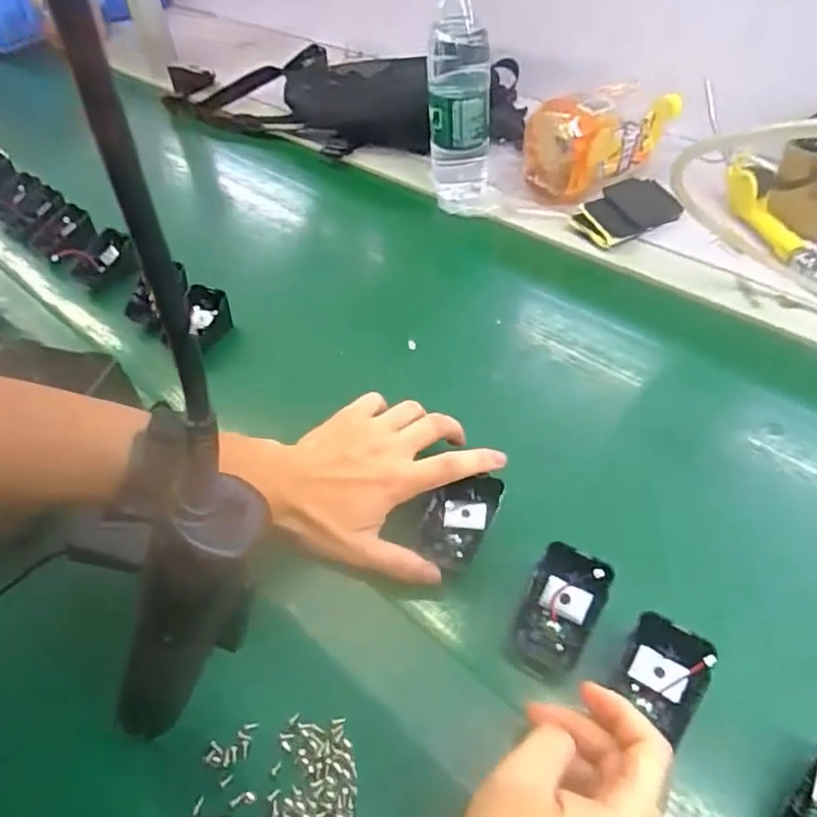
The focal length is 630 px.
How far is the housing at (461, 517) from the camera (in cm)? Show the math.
Endpoints: (490, 475), (441, 571)
Physical span ≈ 7.4 cm
Span in the image = √((490 − 441)² + (571 − 475)²) = 108 px
Depth = focal length × physical span ÷ span in the image = 630 × 7.4 ÷ 108 = 43.2 cm
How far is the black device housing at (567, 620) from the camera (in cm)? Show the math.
Endpoints: (585, 555), (529, 672)
Physical span ≈ 8.0 cm
Span in the image = √((585 − 529)² + (672 − 555)²) = 130 px
Depth = focal length × physical span ÷ span in the image = 630 × 8.0 ÷ 130 = 38.8 cm
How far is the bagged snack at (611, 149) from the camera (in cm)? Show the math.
Endpoints: (522, 146), (681, 111)
Physical span ≈ 18.2 cm
Span in the image = √((681 − 522)² + (146 − 111)²) = 163 px
Depth = focal length × physical span ÷ span in the image = 630 × 18.2 ÷ 163 = 70.3 cm
